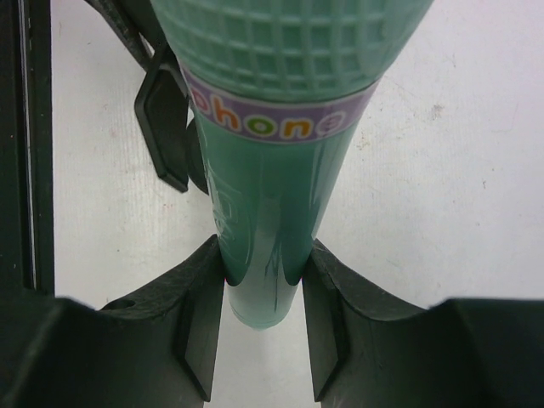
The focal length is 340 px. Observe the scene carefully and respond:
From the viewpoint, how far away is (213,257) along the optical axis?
0.12m

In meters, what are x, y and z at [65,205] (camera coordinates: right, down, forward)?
(-0.226, 0.003, 0.365)

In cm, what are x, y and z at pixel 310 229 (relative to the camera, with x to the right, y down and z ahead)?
(1.1, 0.7, 9.3)

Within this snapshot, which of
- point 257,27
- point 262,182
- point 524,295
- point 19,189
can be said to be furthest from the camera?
point 524,295

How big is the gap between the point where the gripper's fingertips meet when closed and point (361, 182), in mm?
260

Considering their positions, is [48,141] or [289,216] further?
[48,141]

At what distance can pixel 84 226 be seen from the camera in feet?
1.20

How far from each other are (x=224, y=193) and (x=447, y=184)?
380 mm

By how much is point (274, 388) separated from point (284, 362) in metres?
0.03

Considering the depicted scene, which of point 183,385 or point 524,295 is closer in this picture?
point 183,385

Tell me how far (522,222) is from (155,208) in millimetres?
425

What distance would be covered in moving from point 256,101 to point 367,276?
0.36 meters

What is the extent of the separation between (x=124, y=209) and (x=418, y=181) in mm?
335

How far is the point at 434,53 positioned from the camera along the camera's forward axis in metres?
0.39

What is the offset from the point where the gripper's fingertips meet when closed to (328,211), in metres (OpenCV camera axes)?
(0.069, -0.009, 0.230)

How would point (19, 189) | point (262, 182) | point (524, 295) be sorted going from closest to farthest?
point (262, 182) → point (19, 189) → point (524, 295)

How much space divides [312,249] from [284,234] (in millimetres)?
40

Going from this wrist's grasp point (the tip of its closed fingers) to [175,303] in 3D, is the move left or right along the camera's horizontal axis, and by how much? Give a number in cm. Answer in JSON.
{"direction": "left", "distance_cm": 1.8}

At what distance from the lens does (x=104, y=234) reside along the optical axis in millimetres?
366

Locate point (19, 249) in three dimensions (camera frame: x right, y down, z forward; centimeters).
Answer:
(-27.3, 5.1, 36.1)

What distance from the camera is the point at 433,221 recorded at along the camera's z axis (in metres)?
0.39

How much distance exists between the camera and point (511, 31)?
0.40 m

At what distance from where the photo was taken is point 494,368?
0.100ft

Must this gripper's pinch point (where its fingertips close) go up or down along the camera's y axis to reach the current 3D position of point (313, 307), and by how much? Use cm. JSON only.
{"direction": "down", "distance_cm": 1.7}

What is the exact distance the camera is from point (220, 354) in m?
0.37

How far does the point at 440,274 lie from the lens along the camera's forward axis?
0.38 meters
